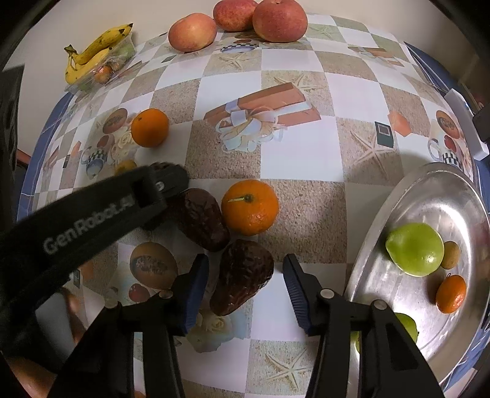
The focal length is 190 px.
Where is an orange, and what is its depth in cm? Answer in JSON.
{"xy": [250, 203], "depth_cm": 11.0}
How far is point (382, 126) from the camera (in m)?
0.13
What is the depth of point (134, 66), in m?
0.23
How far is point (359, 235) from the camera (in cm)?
12.1
